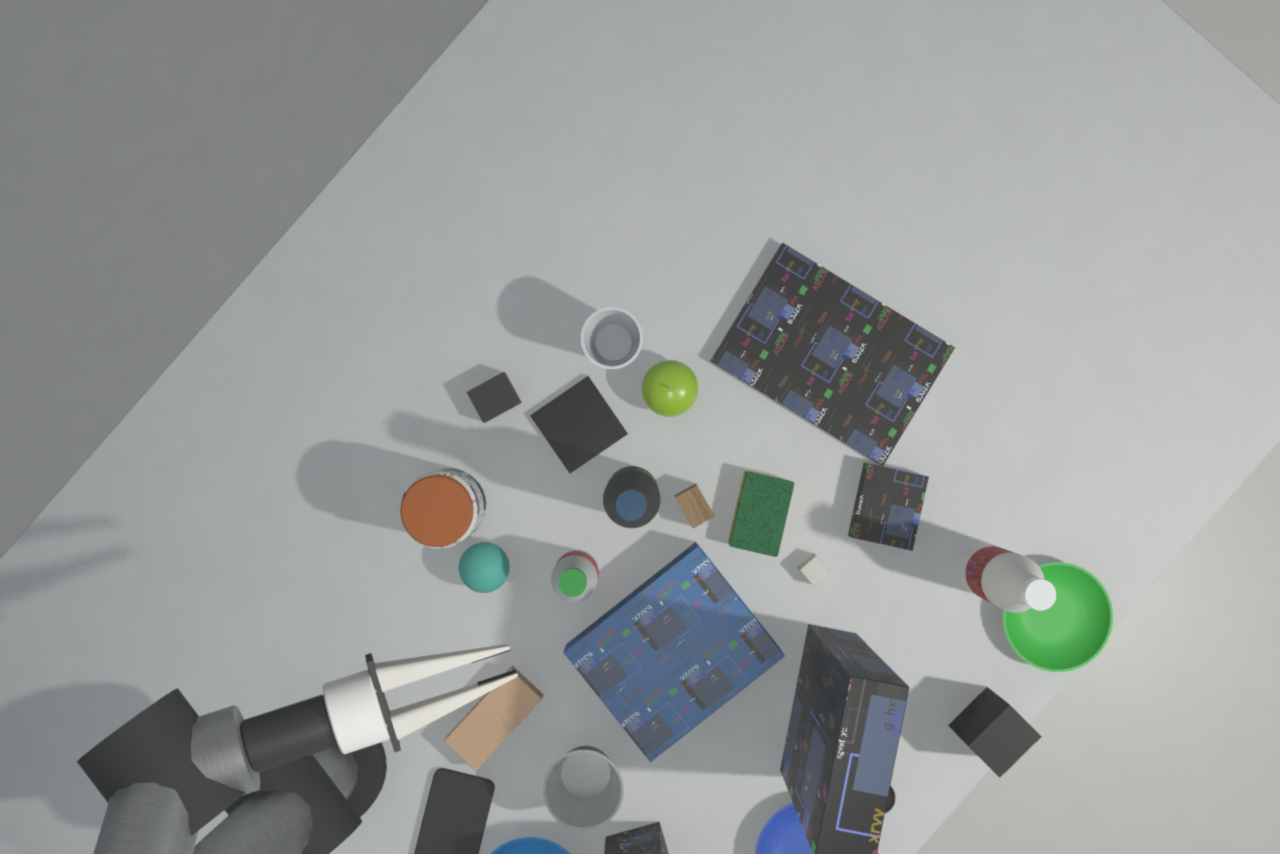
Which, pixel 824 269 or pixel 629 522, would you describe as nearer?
pixel 629 522

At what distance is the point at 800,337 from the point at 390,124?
0.522 metres

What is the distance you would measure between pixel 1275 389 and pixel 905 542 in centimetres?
45.9

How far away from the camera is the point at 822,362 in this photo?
1.605 meters

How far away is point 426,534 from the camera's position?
1508 mm

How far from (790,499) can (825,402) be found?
0.382ft

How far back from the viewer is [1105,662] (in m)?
2.245

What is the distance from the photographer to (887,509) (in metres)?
1.592

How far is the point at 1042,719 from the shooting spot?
2246 millimetres

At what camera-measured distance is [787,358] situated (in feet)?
5.265

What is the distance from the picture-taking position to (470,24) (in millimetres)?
1617

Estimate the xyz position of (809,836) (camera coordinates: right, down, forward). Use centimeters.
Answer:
(16.0, 38.7, 134.9)

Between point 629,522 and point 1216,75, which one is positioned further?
point 1216,75

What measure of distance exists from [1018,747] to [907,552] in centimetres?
24.4

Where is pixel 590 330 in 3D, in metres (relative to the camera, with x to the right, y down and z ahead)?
(-0.054, -0.105, 1.562)

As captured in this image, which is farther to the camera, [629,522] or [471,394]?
[471,394]

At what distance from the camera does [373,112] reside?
7.340 feet

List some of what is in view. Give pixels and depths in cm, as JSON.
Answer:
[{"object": "cup", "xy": [583, 789], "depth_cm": 162.1}]
